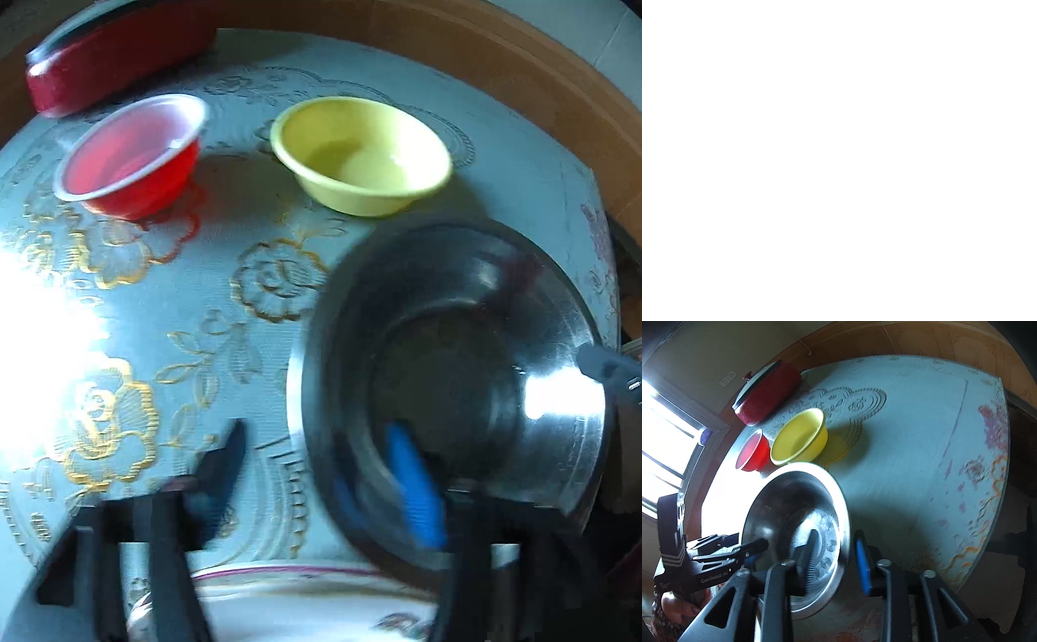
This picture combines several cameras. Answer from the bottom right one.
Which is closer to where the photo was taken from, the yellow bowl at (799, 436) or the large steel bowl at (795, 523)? The large steel bowl.
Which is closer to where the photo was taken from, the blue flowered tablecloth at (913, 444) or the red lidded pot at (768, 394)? The blue flowered tablecloth.
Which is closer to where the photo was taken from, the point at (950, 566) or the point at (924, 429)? The point at (950, 566).
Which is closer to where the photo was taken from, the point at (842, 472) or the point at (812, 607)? The point at (812, 607).
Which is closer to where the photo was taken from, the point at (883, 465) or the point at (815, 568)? The point at (815, 568).
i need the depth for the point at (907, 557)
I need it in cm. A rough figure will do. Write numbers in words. Thirteen centimetres.
